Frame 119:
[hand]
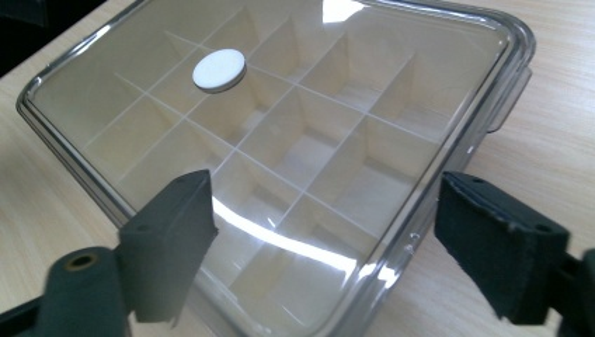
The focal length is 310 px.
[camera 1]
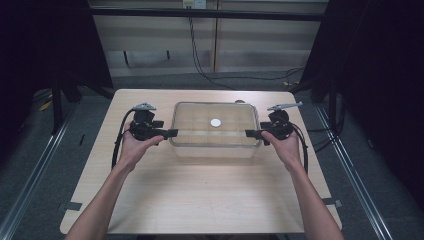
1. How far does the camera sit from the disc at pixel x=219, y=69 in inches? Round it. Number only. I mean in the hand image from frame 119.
7
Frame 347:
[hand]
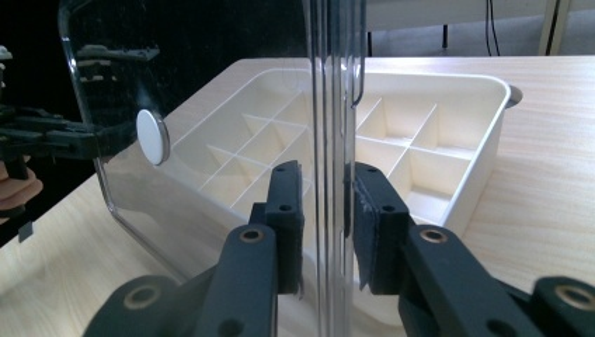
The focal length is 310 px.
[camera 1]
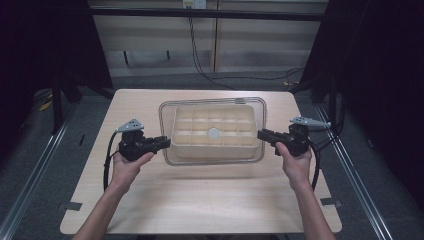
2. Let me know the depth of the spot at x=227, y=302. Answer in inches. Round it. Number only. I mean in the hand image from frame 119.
4
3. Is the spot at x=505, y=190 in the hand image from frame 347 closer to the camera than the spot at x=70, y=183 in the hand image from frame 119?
yes
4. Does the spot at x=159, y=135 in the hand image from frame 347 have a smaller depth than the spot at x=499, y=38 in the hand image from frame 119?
no
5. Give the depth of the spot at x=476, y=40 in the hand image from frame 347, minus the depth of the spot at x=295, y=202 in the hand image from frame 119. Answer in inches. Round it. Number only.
53
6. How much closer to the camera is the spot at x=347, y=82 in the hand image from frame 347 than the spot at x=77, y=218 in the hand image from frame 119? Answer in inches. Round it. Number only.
7
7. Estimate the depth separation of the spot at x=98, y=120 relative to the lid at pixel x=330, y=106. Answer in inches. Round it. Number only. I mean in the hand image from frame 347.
8
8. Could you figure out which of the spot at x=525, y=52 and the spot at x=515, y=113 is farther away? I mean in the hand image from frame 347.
spot at x=525, y=52
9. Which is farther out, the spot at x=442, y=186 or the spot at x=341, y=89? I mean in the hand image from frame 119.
spot at x=341, y=89
